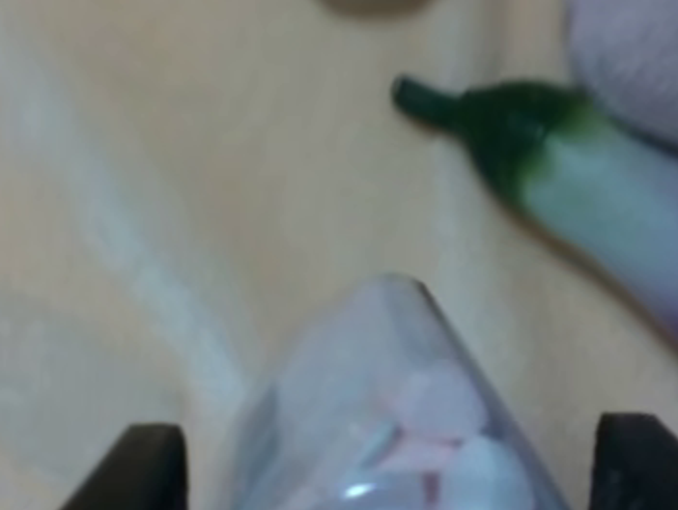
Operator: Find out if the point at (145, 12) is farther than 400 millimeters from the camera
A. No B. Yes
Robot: A. No
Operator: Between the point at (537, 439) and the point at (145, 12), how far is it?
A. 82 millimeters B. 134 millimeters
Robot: B. 134 millimeters
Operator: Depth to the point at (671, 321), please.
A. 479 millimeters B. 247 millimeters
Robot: B. 247 millimeters
